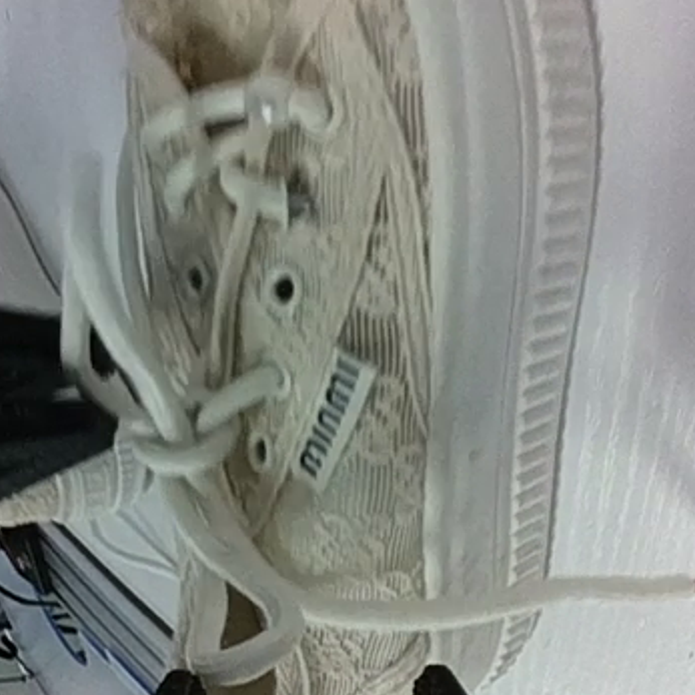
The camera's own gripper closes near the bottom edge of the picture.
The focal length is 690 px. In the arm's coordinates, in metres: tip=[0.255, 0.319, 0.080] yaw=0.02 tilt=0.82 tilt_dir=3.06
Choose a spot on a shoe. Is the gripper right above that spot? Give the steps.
Shoe: pixel (327, 263)
Going straight down, the gripper lands at: (584, 475)
Gap right in the image ~ -0.030 m
Gap up in the image ~ 0.053 m
Image right, in the arm's axes = (cos(yaw), sin(yaw)) = (cos(0.02), sin(0.02)) = (1.000, 0.020)
Image up, in the arm's axes = (-sin(yaw), cos(yaw)) = (-0.020, 1.000)
Move = gap right * image right + gap up * image up = -0.030 * (1.000, 0.020) + 0.053 * (-0.020, 1.000) = (-0.031, 0.052) m
Target = tip + move = (0.255, 0.319) + (-0.031, 0.052) = (0.224, 0.371) m
Length of the move = sqrt((-0.031)**2 + 0.052**2) = 0.061 m
Lined up (within 0.02 m)? 0.061 >= 0.02, so no
